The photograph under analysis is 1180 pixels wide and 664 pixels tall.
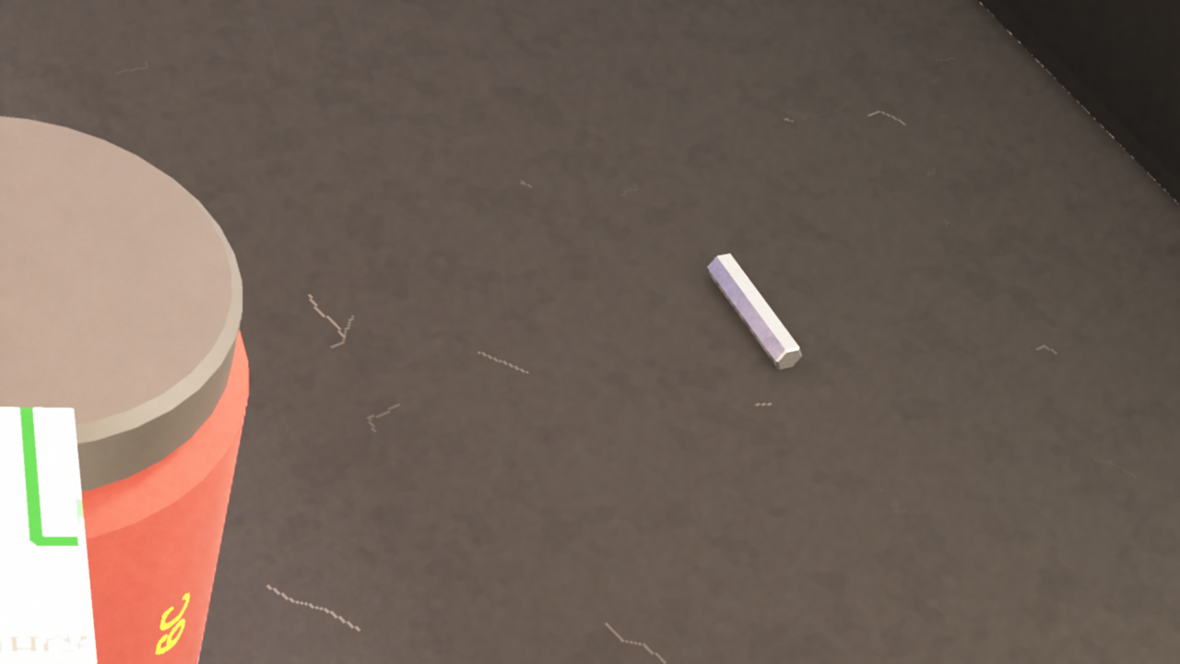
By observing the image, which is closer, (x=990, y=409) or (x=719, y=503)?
(x=719, y=503)

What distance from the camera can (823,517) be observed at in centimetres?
61.0

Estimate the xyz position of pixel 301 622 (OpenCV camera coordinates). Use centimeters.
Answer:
(-5.5, 5.6, 55.7)

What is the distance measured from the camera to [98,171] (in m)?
0.478

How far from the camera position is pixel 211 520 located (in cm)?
47.4

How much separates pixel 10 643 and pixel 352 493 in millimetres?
285

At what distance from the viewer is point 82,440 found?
43.5 cm

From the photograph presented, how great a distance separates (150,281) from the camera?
0.461 m

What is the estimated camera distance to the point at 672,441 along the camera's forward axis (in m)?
0.617

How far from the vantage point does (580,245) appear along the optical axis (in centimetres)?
65.9

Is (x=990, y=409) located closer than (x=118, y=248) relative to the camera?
No

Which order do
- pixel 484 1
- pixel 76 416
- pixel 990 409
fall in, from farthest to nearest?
pixel 484 1 → pixel 990 409 → pixel 76 416

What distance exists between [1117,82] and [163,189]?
1.036 feet

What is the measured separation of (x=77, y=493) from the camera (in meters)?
0.319

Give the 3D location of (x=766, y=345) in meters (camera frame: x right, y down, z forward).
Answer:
(0.039, 0.003, 0.641)

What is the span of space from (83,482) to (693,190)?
26.8cm

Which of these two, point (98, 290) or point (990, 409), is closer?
point (98, 290)

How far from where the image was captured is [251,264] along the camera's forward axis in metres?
0.630

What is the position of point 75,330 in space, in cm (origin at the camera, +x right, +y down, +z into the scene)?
(-8.0, 0.0, 44.9)

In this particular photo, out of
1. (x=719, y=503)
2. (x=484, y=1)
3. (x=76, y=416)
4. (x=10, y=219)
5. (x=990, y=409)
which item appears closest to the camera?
(x=76, y=416)

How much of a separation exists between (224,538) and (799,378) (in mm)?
142

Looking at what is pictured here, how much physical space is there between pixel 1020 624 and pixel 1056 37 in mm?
196

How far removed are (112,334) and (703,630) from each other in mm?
171
